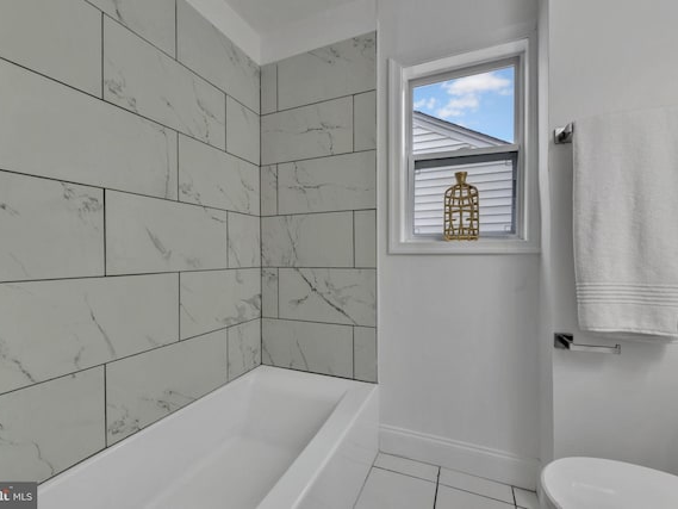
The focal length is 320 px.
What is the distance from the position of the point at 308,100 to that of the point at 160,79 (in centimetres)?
80

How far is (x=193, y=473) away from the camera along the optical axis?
4.63 ft

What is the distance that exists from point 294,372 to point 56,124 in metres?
1.58

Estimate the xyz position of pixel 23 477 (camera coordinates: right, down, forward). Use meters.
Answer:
(-0.95, 0.67, 0.94)

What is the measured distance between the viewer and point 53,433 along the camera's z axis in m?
1.00

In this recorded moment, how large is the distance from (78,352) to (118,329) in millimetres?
144

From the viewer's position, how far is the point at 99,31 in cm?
112

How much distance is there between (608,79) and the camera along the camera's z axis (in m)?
1.23

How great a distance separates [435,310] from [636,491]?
2.96ft

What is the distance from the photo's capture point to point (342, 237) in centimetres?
180

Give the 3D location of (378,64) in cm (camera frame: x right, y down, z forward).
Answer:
(21, -104, 173)

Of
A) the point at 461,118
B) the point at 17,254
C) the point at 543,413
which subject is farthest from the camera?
the point at 461,118

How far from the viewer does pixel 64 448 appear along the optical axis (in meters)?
1.03

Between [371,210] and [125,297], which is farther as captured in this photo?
[371,210]

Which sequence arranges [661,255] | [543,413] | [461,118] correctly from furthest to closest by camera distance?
[461,118]
[543,413]
[661,255]

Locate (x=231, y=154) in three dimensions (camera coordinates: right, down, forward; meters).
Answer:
(-0.60, -0.56, 1.76)

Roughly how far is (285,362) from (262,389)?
21 centimetres

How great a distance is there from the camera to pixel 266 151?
1.98m

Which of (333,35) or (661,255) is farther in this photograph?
(333,35)

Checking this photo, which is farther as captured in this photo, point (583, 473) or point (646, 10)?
point (646, 10)

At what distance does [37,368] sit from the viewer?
0.96 m

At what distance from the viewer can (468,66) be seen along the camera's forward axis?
1.68 meters

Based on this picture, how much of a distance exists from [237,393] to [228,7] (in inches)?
84.2
